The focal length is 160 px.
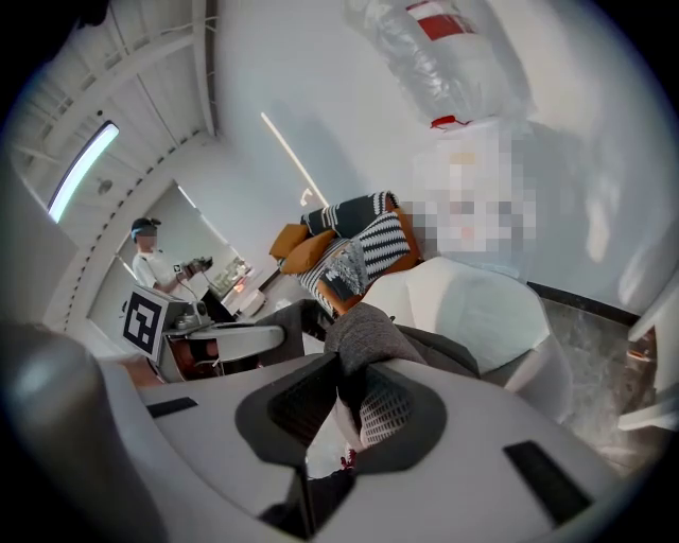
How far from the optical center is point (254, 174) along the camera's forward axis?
2063 millimetres

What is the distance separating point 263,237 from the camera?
2454mm

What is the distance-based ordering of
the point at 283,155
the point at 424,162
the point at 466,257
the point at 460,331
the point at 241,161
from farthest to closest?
the point at 241,161, the point at 283,155, the point at 466,257, the point at 460,331, the point at 424,162

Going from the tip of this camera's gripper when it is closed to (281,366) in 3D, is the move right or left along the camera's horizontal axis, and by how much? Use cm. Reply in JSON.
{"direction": "left", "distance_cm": 2.6}

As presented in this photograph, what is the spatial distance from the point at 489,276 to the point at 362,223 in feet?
2.784

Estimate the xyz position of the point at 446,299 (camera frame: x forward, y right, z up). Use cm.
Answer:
(41.8, 30.0, -7.9)

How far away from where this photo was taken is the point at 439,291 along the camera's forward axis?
438 mm

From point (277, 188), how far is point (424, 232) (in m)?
1.891

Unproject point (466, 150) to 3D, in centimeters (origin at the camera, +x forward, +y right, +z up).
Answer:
(23.2, 25.4, 25.3)

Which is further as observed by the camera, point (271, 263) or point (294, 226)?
point (271, 263)

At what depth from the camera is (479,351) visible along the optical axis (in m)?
0.327

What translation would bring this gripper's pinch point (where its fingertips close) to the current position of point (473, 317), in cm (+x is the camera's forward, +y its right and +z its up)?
(24.1, 35.2, -6.7)

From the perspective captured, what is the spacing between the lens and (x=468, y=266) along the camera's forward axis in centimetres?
38.9

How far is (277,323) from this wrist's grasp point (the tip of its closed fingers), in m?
0.107

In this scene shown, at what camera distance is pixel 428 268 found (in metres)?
0.494

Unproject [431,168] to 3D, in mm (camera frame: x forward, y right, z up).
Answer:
(325, 217, 258)

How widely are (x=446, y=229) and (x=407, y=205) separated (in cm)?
44.5

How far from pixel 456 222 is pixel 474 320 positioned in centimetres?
28.3

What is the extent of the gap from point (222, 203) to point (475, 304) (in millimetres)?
3039

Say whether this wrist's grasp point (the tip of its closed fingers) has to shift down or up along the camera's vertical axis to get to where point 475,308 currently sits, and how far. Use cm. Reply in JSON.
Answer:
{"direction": "down", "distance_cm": 4.1}

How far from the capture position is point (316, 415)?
0.074m

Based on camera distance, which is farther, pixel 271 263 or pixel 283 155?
pixel 271 263

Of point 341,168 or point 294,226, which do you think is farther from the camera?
point 294,226

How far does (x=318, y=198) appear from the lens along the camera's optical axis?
1416mm

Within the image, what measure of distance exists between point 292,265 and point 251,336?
1179 mm

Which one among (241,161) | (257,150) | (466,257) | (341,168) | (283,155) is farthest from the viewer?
(241,161)

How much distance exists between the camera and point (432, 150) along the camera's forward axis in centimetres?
28.7
